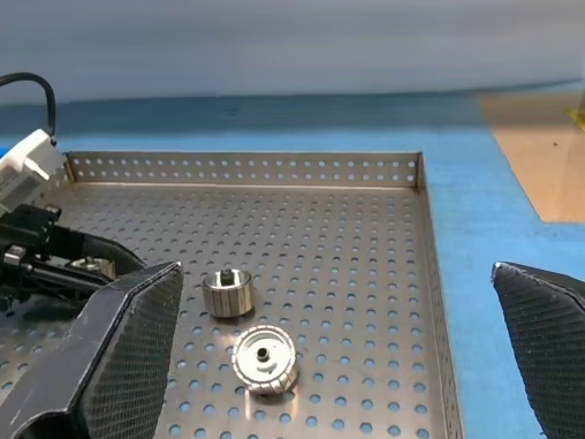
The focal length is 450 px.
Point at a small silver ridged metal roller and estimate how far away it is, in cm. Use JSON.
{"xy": [227, 287], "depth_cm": 30.0}
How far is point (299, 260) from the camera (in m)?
0.363
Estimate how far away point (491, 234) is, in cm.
36.2
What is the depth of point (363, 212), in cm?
41.5
